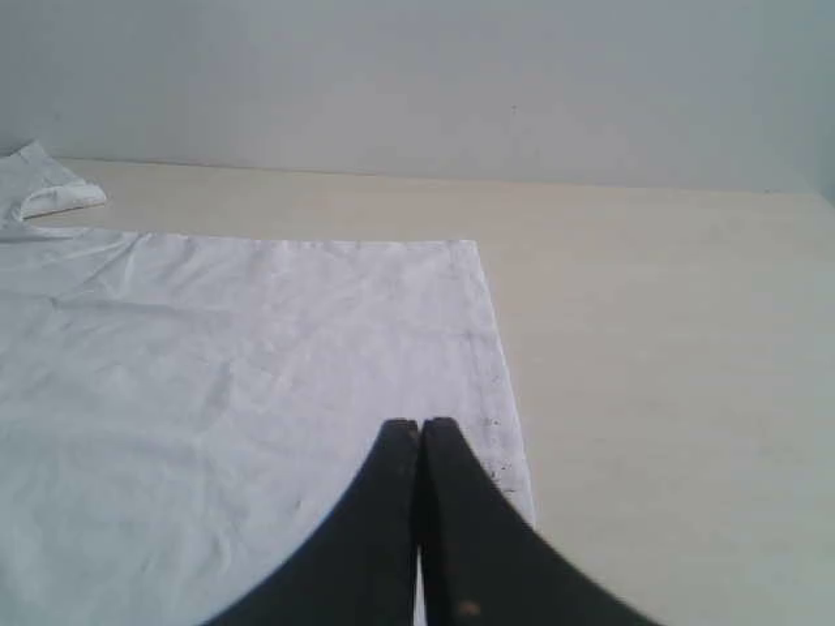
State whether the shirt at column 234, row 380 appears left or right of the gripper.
left
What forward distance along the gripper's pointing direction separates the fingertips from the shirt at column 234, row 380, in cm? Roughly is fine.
25
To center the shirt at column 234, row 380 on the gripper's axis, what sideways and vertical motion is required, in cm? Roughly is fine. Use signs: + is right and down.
(-11, 12)
